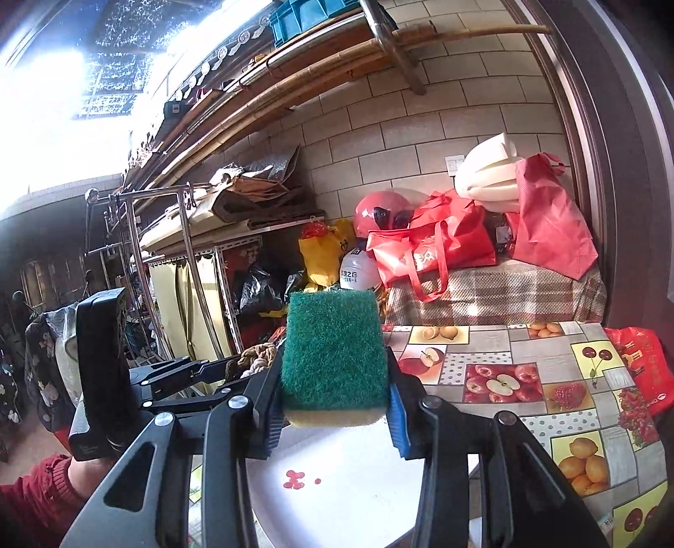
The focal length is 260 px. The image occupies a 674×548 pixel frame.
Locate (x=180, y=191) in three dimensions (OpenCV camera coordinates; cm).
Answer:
(-59.3, -36.6, 83.3)

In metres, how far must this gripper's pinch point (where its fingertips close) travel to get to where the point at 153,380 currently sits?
0.159

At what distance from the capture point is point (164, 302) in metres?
1.604

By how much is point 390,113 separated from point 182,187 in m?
0.928

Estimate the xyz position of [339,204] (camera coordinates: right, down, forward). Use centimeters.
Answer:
(2.6, -39.4, 121.8)

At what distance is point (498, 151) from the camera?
0.573 metres

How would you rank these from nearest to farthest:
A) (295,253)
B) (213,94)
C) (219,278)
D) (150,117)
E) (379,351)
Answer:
(379,351) < (213,94) < (219,278) < (295,253) < (150,117)

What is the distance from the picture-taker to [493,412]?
0.341m

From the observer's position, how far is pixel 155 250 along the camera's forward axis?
1.363 m

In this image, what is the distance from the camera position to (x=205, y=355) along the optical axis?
4.613 feet

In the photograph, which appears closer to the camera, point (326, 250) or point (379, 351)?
point (379, 351)

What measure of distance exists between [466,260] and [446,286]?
10.5 centimetres

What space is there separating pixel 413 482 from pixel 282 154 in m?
1.370

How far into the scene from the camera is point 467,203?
26.47 inches

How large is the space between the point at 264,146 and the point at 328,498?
5.172 feet

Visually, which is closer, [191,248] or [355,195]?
[191,248]

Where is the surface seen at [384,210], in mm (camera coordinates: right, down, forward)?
(182, -271, 891)

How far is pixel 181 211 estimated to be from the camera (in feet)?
2.821

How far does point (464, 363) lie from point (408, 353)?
146 mm

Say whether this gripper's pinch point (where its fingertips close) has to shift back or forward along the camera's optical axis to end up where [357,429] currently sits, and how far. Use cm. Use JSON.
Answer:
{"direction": "forward", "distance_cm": 26.1}

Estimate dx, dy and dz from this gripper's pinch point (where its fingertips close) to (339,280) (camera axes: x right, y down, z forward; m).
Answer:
(0.023, -0.058, 0.962)

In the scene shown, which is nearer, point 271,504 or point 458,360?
point 271,504

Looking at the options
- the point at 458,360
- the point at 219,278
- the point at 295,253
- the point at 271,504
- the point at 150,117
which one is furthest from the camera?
the point at 150,117

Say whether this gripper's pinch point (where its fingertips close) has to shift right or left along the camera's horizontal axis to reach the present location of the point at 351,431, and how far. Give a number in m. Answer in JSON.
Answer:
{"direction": "right", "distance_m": 0.029}

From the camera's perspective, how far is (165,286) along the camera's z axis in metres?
1.517

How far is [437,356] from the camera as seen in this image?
0.549 metres

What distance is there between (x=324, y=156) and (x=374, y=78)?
475 mm
